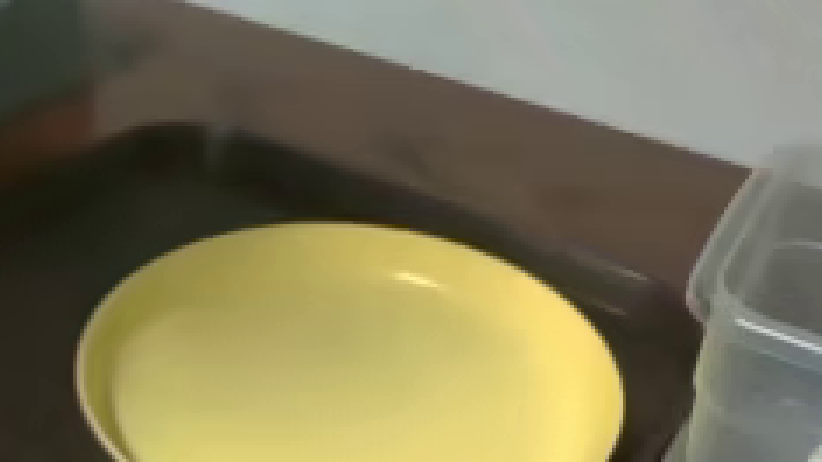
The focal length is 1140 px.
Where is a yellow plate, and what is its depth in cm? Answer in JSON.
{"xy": [351, 393], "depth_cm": 39.9}
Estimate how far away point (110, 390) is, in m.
0.385
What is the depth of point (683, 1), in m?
0.594
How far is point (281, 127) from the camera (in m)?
0.606
